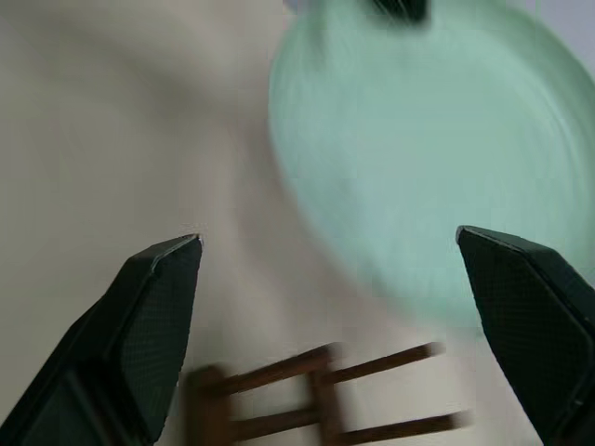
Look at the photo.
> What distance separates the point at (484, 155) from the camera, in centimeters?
21
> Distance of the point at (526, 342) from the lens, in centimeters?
7
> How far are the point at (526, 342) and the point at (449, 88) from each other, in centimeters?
18
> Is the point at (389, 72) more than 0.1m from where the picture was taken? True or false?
True.
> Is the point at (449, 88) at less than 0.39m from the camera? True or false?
True.
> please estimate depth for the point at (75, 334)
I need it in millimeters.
61
